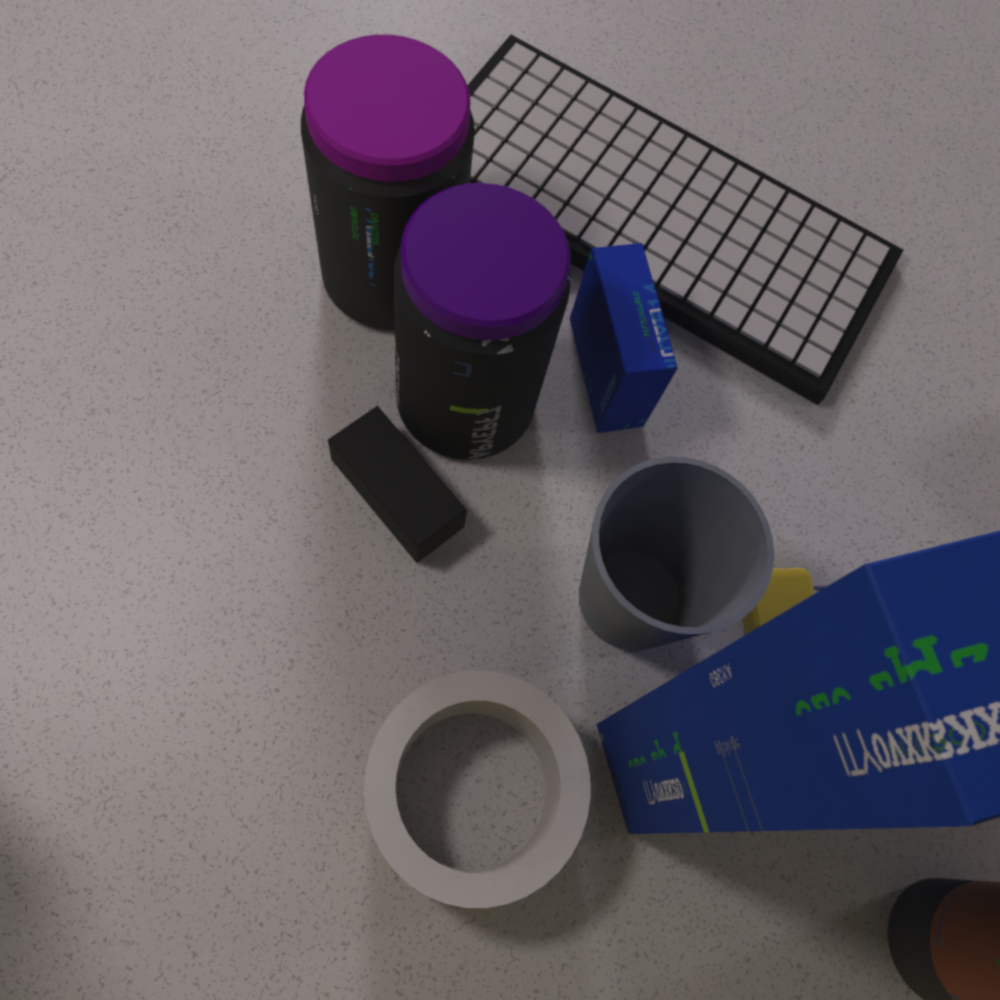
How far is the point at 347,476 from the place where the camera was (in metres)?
0.509

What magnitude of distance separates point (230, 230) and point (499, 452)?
0.723 feet

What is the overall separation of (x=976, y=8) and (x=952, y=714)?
0.710m

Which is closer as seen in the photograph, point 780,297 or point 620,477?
point 620,477

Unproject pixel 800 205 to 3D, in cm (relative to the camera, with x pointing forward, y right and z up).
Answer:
(59.4, 19.5, 19.1)

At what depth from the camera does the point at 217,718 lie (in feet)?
1.524

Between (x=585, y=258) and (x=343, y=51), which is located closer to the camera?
(x=343, y=51)

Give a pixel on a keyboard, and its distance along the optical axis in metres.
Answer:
(687, 214), 0.584 metres

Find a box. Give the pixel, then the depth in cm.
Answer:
(832,710), 22.9 cm

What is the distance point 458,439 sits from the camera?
1.624 ft

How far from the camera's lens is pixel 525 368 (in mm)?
433

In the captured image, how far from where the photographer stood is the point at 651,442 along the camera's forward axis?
1.781 ft

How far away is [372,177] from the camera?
0.425 meters

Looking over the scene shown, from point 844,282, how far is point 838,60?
8.06 inches

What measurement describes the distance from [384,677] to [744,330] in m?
0.296

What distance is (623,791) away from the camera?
45.5 centimetres

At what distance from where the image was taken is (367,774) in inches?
16.40

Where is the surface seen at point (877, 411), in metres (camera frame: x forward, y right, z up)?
(0.566, 0.233, 0.055)

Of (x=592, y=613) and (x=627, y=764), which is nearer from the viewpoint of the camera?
(x=627, y=764)
